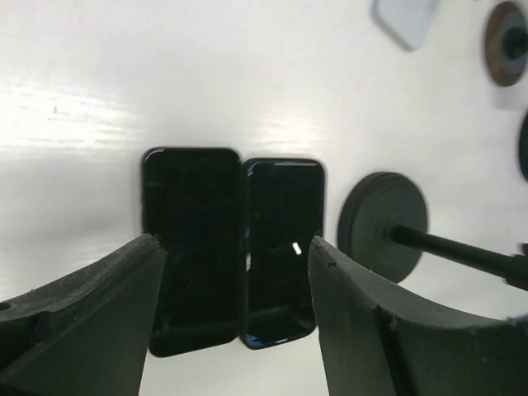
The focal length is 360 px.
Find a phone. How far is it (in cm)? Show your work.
Location: (192, 195)
Edges: (191, 148), (193, 350)
Apparent size = sqrt((193 - 191)^2 + (350 - 148)^2) = 202 px
Actual size: about 14.5 cm
Distance from the camera = focal length * actual size / apparent size = 360 * 14.5 / 202 = 25.8 cm
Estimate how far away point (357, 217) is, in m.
0.31
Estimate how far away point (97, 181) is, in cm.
22.4
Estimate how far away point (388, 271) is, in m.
0.34
